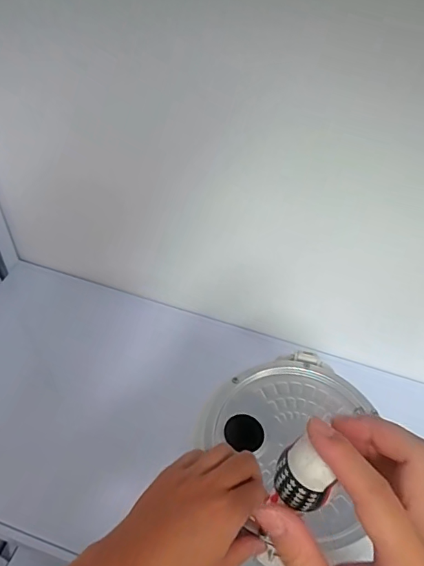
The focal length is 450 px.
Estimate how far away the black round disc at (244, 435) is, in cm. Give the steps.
Opposite edges: (223, 433), (264, 434)
True size ≈ 4.2 cm
Apparent size = √((264 − 223)² + (434 − 433)²) = 41 px
Depth = focal length × true size / apparent size = 450 × 4.2 / 41 = 46.1 cm
